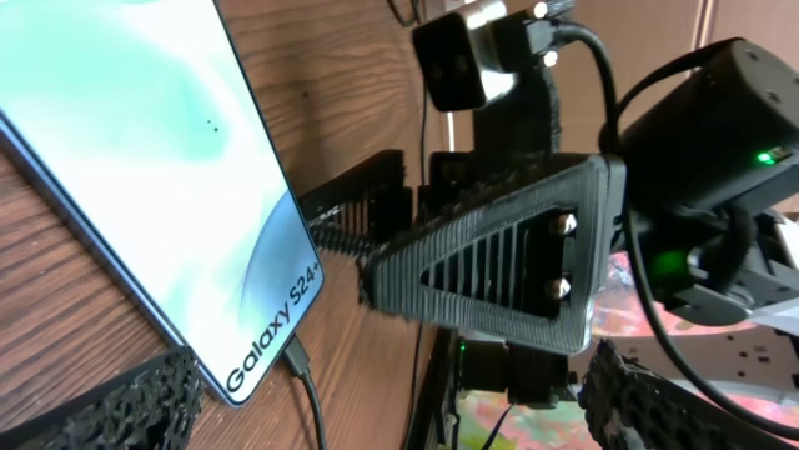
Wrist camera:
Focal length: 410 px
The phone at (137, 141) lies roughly 9cm from the fingertips.
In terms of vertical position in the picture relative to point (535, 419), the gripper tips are further up.
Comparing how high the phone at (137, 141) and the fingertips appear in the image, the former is higher.
